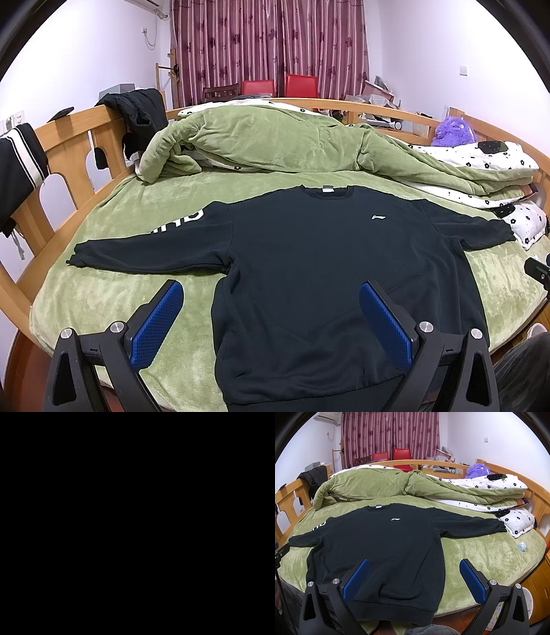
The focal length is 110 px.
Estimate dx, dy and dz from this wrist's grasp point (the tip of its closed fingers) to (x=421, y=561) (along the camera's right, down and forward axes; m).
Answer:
(0.022, 0.070, 0.206)

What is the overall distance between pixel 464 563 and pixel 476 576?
0.079 feet

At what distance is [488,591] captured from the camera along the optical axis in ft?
0.19

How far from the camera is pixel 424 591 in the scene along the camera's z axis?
0.835 feet

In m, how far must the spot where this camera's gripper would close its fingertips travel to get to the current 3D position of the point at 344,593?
0.09

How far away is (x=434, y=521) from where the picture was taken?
50.9 centimetres

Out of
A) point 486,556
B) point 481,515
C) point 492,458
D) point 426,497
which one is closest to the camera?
point 486,556

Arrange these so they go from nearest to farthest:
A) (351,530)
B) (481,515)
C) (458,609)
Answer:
(458,609), (351,530), (481,515)

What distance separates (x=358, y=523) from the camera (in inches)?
19.74

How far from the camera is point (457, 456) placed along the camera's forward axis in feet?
5.32

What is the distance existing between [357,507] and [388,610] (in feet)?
2.21

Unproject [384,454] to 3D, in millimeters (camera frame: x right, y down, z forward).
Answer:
(-645, -1621, 1802)

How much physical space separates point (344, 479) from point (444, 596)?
3.357 feet

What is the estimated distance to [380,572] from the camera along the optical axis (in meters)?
0.29

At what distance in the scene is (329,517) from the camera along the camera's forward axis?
0.53 metres

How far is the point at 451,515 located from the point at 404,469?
1.52 meters

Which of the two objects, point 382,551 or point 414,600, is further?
point 382,551

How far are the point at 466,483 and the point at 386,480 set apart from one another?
26.22 inches

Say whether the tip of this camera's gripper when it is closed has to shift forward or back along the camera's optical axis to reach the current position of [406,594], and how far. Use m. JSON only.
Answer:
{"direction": "forward", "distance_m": 0.116}

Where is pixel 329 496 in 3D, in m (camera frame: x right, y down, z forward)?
(-0.766, -0.290, 0.690)

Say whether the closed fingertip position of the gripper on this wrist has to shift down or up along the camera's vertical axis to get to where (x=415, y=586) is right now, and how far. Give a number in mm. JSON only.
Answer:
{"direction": "down", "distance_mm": 126}

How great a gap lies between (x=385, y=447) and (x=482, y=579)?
2.62 m

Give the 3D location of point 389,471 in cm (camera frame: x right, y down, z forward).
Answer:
(-23.6, -53.6, 87.4)

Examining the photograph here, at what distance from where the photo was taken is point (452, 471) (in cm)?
190.2

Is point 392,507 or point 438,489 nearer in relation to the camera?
point 392,507

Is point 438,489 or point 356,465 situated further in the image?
point 356,465

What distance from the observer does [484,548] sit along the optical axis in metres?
0.38
